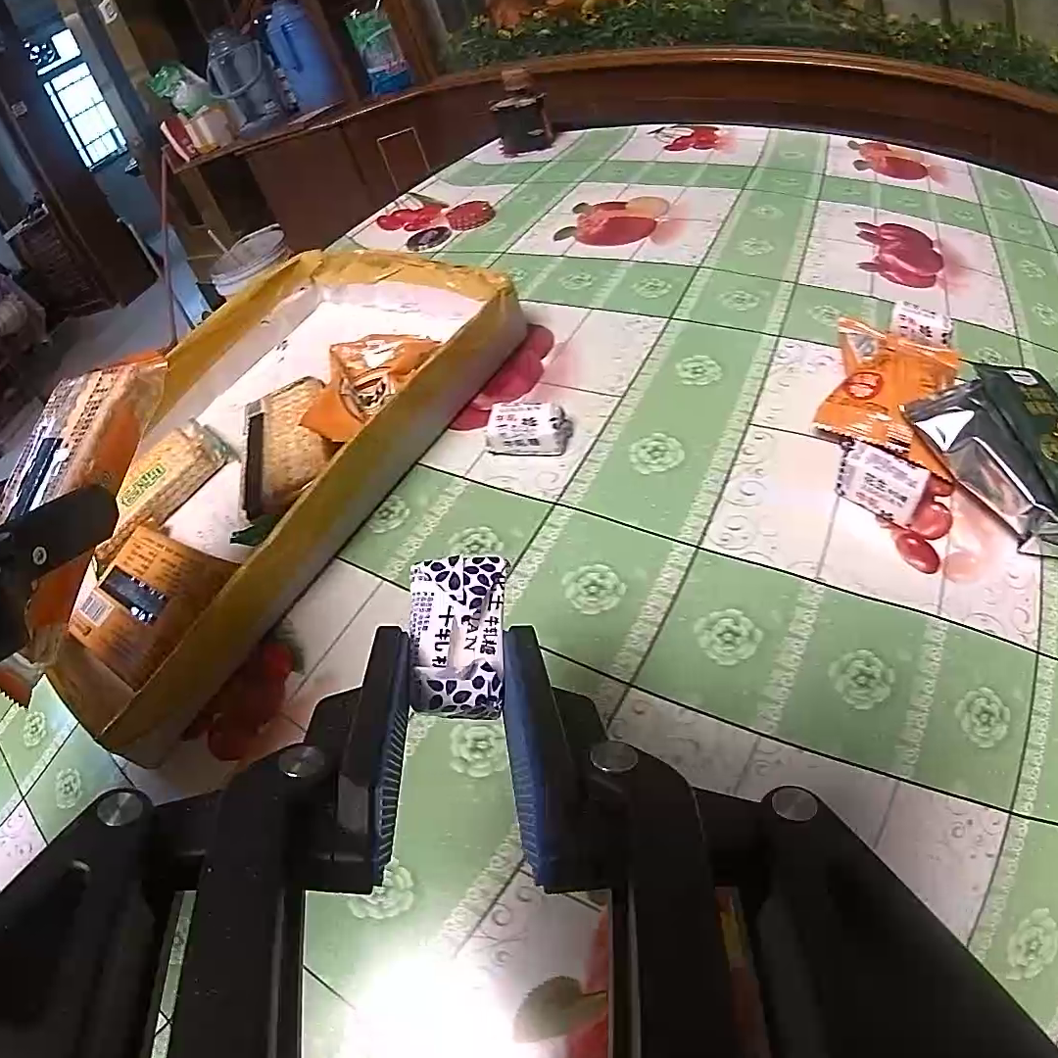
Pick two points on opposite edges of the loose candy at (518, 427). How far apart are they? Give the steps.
Physical size: about 3.8 cm
Edge pixels: (485, 427), (573, 429)
Size in the image = sqrt((573 - 485)^2 + (429 - 427)^2) = 88 px
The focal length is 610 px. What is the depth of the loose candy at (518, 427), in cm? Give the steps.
Depth = focal length * physical size / size in the image = 610 * 3.8 / 88 = 26.3 cm
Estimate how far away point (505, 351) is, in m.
0.307
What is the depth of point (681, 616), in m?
0.190
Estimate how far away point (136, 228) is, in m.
3.271
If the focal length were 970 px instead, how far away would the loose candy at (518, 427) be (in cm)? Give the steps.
Depth = focal length * physical size / size in the image = 970 * 3.8 / 88 = 41.9 cm
